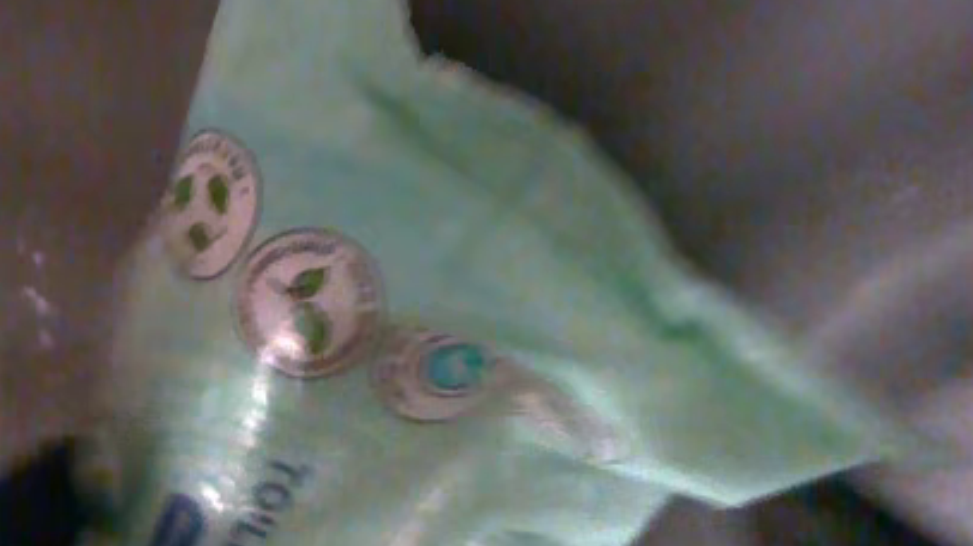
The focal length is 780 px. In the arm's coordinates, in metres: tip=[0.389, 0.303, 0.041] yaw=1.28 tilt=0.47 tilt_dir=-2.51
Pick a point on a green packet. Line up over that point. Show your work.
Green packet: at (437, 372)
Spot straight below the gripper: (413, 473)
Offset right in the image ≈ 0.008 m
Offset up in the image ≈ 0.019 m
Image right, in the arm's axes = (cos(yaw), sin(yaw)) = (cos(1.28), sin(1.28)) = (0.287, 0.958)
Image up, in the arm's axes = (-sin(yaw), cos(yaw)) = (-0.958, 0.287)
Move = offset right × image right + offset up × image up = 0.008 × (0.287, 0.958) + 0.019 × (-0.958, 0.287) = (-0.016, 0.013) m
Target = tip + move = (0.389, 0.303) + (-0.016, 0.013) = (0.373, 0.316) m
Length of the move = √((-0.016)² + 0.013²) = 0.021 m
Lined up to begin with (within 0.02 m)? 0.021 ≥ 0.02, so no
